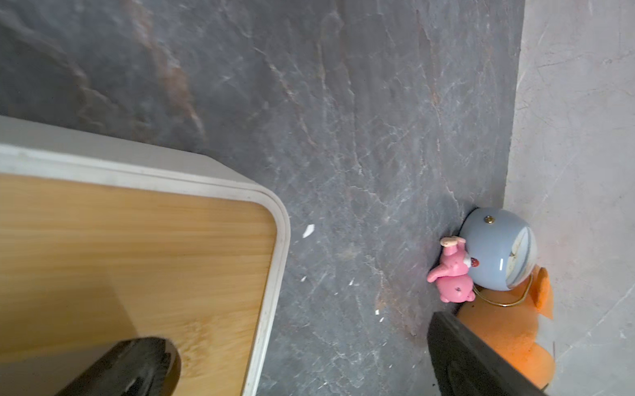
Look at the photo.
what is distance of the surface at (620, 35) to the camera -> 0.298m.
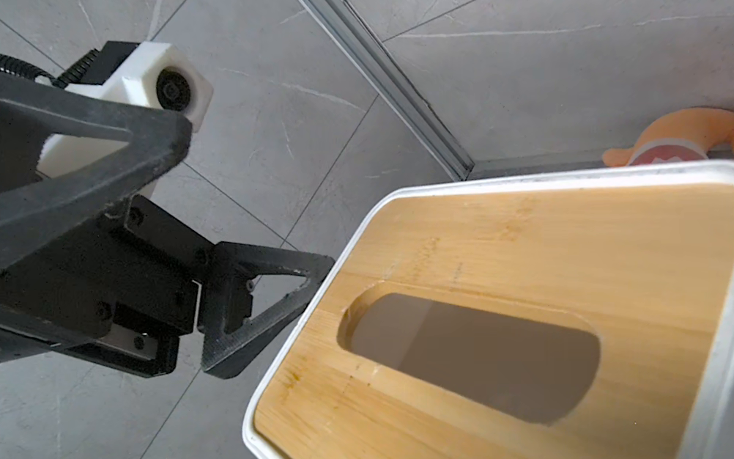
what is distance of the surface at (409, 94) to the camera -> 0.812m.
